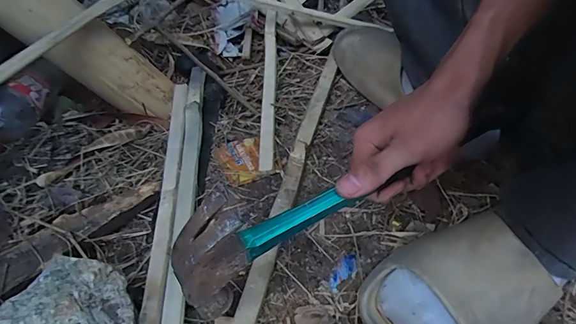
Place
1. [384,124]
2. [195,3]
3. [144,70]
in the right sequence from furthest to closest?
[195,3] > [144,70] > [384,124]

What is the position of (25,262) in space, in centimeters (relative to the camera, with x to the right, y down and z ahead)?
(-22.2, 8.5, 33.3)

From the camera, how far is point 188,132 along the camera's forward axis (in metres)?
0.480

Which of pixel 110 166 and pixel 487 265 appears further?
pixel 110 166

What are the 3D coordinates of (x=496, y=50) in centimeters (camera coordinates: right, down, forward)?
(15.7, -8.4, 29.8)

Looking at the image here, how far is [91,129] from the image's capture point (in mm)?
507

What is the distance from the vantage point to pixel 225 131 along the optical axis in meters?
0.514

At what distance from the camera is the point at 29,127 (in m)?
0.476

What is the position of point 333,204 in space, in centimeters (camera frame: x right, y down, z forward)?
(3.4, 3.2, 29.7)

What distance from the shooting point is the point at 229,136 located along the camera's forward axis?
504mm

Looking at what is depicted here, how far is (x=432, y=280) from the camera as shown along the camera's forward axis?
331mm

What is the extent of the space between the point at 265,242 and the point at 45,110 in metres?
0.388

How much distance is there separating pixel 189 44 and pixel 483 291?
0.550 meters

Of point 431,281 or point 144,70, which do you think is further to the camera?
point 144,70

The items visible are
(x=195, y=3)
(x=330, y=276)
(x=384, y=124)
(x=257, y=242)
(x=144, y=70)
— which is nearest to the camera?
(x=257, y=242)

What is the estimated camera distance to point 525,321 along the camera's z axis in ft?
1.082

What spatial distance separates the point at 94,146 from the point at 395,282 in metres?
0.364

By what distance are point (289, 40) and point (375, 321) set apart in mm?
478

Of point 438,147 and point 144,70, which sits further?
point 144,70

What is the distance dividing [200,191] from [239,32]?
38.4 centimetres

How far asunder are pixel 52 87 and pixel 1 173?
5.74 inches

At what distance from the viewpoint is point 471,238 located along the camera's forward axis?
0.343 metres

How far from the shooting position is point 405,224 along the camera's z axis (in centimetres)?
42.8
